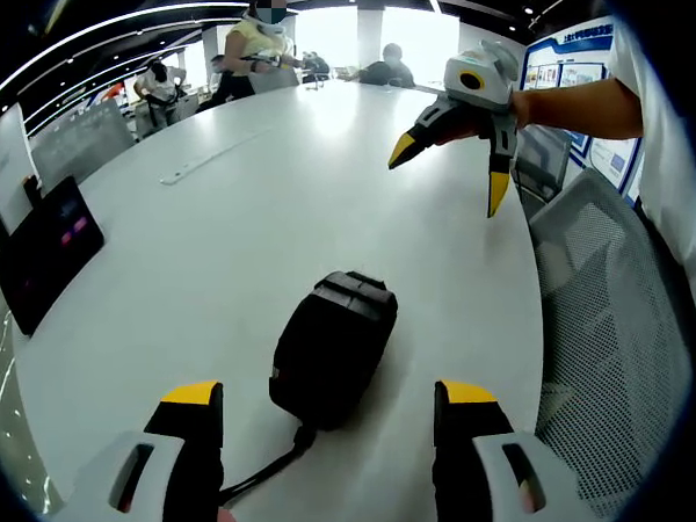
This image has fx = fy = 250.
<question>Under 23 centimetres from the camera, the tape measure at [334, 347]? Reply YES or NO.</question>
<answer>YES.</answer>
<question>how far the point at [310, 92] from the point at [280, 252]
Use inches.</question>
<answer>47.4 inches.</answer>
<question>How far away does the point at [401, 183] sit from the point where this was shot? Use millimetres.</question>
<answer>364 millimetres.</answer>
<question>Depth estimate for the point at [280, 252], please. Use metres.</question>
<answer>0.246 metres.</answer>
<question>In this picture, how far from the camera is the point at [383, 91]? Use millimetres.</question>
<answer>1271 millimetres.</answer>
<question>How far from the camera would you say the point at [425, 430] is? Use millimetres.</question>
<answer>137 millimetres.</answer>
